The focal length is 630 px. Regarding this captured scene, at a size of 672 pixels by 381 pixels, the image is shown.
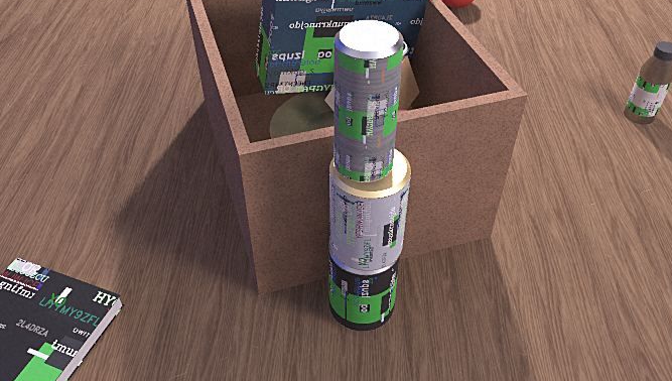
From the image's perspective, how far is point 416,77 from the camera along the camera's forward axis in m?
0.88

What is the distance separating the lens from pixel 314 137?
0.60 m

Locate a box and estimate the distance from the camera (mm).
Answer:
(327, 5), 751 mm

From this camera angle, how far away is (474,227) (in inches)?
30.49

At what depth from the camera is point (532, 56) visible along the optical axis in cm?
108.9

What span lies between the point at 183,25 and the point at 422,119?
0.70 metres

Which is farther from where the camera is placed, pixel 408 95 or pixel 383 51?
pixel 408 95

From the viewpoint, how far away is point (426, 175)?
26.83 inches

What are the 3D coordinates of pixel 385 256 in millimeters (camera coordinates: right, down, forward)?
(48, 64, 608)

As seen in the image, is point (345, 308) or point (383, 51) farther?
point (345, 308)

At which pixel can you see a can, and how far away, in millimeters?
(366, 99), 484 millimeters

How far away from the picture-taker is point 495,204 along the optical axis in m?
0.76

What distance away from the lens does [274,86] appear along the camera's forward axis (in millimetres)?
819

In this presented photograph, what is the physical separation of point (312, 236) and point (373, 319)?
0.11 meters

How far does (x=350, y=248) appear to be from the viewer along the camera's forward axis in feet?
1.97

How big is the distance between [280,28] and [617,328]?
0.52 meters

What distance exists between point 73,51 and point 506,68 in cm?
76.2

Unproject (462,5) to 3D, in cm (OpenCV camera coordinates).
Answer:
(24.0, -34.9, 118.6)

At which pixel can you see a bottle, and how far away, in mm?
(652,84), 909 mm
